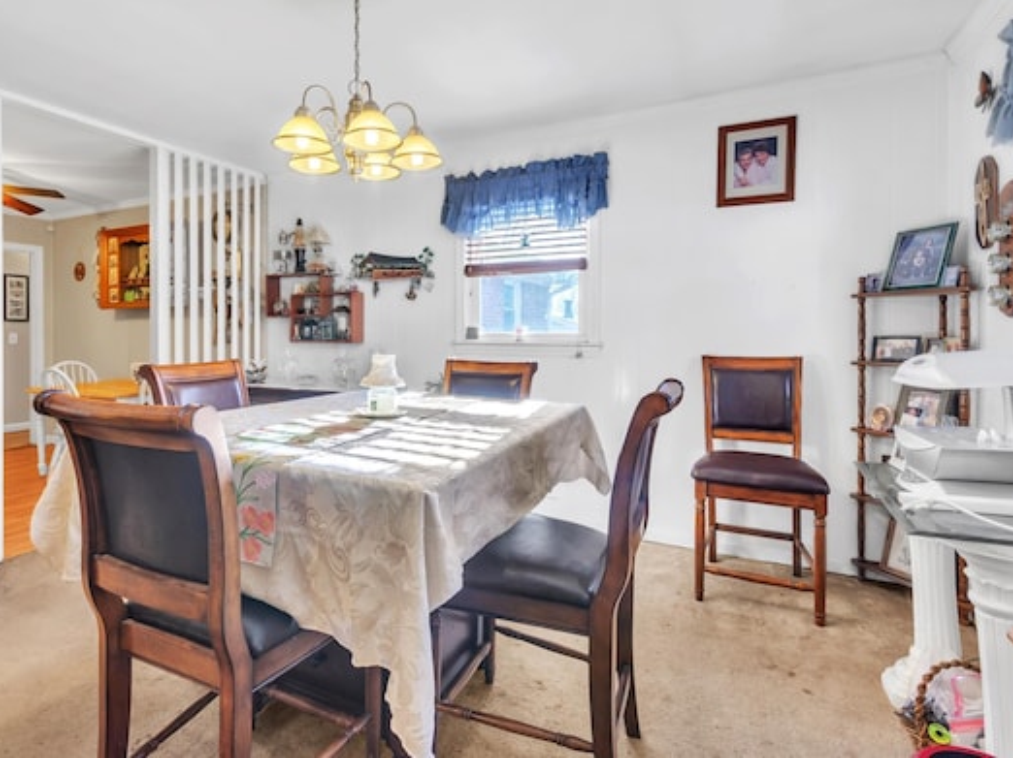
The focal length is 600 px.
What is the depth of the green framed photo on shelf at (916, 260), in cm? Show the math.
Endpoints: (882, 287), (958, 223)
Physical size: about 42.3 cm
Apparent size = sqrt((958 - 882)^2 + (287 - 223)^2) = 99 px
Distance = focal length * physical size / apparent size = 600 * 42.3 / 99 = 256.4 cm
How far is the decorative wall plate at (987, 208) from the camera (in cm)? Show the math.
Endpoints: (986, 154), (986, 249)
Physical size: about 35.5 cm
Apparent size = 249 - 154 = 95 px
Distance = focal length * physical size / apparent size = 600 * 35.5 / 95 = 224.2 cm
